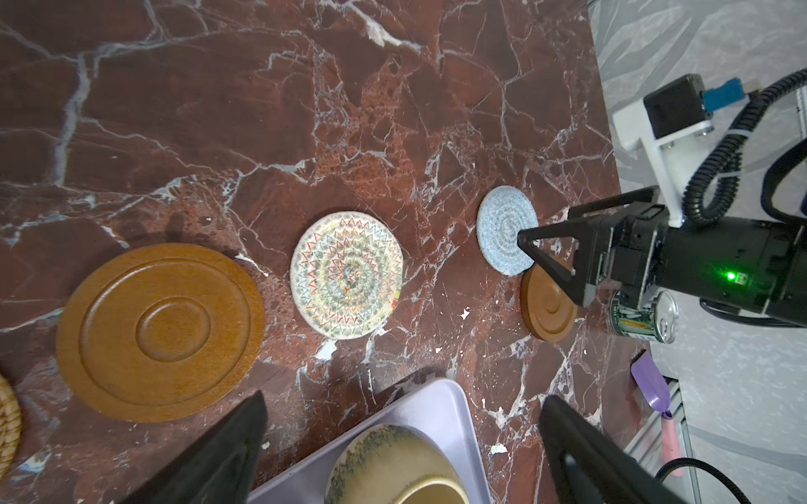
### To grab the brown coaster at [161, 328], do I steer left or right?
left

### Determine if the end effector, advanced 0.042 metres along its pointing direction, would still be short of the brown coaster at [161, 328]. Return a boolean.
True

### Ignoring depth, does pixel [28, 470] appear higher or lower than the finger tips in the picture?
Lower

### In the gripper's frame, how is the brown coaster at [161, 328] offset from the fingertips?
Left by 0.161 metres, down by 0.041 metres and forward by 0.085 metres

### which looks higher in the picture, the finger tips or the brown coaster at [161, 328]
The brown coaster at [161, 328]

